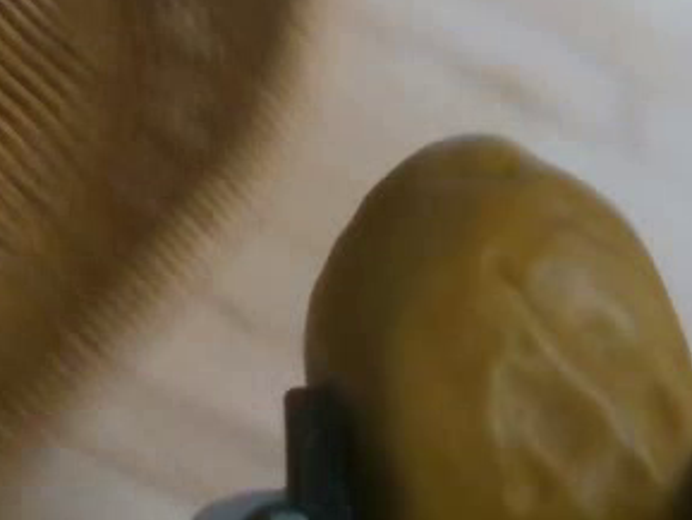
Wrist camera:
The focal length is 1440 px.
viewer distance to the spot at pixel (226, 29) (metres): 0.351
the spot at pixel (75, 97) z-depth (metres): 0.352
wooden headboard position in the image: wooden headboard not found
